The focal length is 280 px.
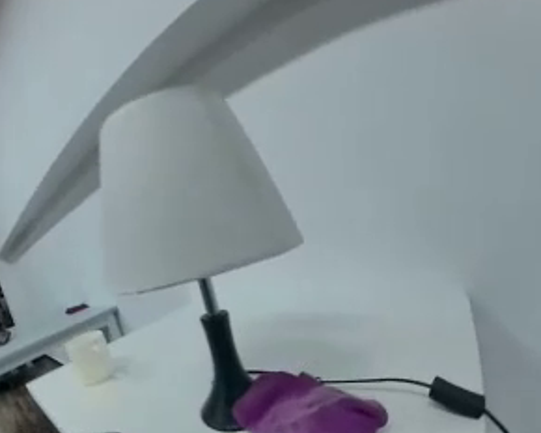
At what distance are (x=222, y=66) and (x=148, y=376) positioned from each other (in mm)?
737

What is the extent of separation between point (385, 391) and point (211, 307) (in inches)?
9.00

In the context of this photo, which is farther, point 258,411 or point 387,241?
point 387,241

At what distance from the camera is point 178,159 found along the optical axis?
0.748 ft

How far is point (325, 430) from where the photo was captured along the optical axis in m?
0.19

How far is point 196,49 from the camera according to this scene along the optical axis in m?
0.71

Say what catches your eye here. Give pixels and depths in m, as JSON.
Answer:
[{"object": "lamp", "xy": [193, 193], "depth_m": 0.222}]

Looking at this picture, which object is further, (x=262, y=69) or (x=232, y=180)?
(x=262, y=69)

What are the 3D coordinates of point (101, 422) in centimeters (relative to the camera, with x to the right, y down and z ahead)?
(-23.0, 28.9, 27.6)

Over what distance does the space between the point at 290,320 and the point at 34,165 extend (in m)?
1.38

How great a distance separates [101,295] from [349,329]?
1304mm

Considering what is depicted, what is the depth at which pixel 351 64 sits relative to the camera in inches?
22.75

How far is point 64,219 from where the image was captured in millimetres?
1341

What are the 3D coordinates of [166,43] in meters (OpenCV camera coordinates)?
(-0.221, -0.436, 0.649)

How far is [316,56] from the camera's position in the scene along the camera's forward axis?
0.61m

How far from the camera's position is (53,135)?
3.112 feet

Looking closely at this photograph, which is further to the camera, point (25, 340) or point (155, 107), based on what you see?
point (25, 340)

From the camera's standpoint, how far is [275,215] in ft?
0.79
